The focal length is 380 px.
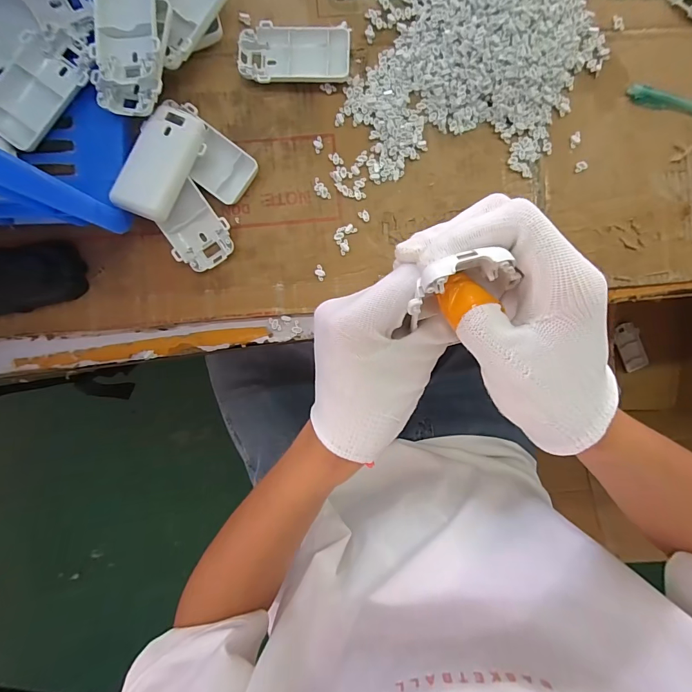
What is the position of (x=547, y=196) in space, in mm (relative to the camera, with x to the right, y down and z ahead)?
(182, -138, 331)

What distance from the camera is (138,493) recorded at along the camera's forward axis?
1.065m

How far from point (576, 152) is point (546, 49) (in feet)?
0.293

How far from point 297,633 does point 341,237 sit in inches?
12.45

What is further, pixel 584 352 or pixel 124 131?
pixel 124 131

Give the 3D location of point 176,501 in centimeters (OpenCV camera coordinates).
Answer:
(-45.3, 40.6, 105.1)

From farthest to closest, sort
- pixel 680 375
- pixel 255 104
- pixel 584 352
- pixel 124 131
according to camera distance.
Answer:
1. pixel 680 375
2. pixel 255 104
3. pixel 124 131
4. pixel 584 352

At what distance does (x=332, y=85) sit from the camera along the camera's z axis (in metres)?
0.317

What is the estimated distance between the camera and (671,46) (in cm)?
31.7

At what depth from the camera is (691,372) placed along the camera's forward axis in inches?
27.82

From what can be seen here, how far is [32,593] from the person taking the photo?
1030 millimetres

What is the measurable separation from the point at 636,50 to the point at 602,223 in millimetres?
157

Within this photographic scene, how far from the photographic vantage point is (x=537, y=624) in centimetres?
29.7

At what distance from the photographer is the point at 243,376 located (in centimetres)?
52.8

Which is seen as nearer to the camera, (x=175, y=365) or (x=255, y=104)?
(x=255, y=104)

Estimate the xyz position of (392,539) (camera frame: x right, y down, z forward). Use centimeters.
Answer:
(4.5, 18.9, 39.5)

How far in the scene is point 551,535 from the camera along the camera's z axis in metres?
0.364

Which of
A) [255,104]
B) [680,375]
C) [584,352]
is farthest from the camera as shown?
[680,375]

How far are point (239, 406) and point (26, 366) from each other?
0.236m

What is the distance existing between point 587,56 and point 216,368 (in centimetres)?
54.8

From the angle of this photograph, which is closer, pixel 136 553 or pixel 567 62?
pixel 567 62

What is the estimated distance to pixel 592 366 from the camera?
17.2cm
